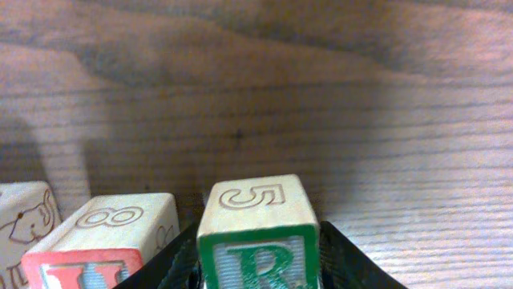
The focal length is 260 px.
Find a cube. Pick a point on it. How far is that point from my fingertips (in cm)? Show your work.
Where the fingertips would meet: at (255, 237), depth ≈ 9.5 cm
Cube: at (259, 225), depth ≈ 6.8 cm
Forward = object depth - fingertip depth = 6.8 - 9.5 = -2.7 cm
Right of the fingertips ≈ 0.1 cm
Down from the fingertips ≈ -1.3 cm
Total distance = √(forward² + right² + down²) = √((-2.7)² + 0.1² + (-1.3)²) = 3.0 cm
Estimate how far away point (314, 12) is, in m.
0.077
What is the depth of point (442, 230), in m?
0.100
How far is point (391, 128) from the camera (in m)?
0.088
